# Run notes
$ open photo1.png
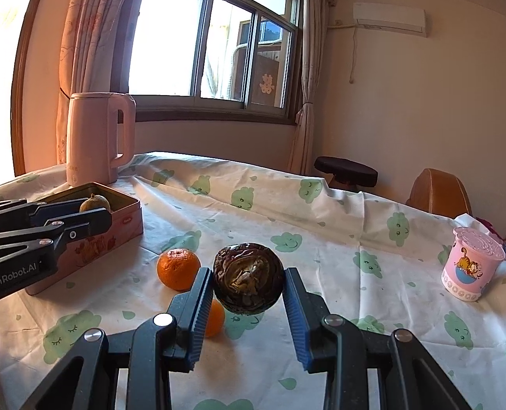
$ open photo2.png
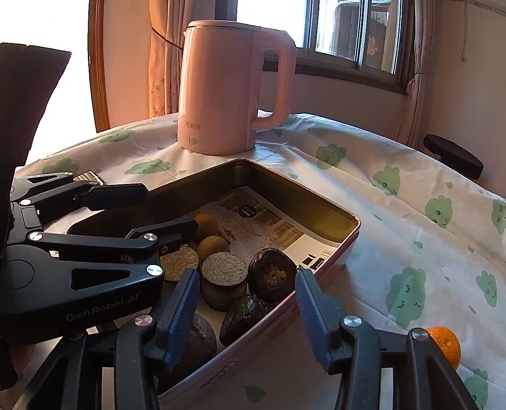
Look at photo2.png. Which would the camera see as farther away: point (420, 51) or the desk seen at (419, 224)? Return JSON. {"result": "point (420, 51)"}
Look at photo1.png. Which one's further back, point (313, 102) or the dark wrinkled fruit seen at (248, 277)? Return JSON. {"result": "point (313, 102)"}
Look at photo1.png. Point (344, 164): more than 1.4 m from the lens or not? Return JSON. {"result": true}
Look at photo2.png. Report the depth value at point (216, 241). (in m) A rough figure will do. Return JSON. {"result_m": 0.2}
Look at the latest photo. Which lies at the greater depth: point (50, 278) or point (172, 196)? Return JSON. {"result": "point (172, 196)"}
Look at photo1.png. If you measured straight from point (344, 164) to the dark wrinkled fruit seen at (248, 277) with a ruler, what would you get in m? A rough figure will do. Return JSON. {"result_m": 2.2}
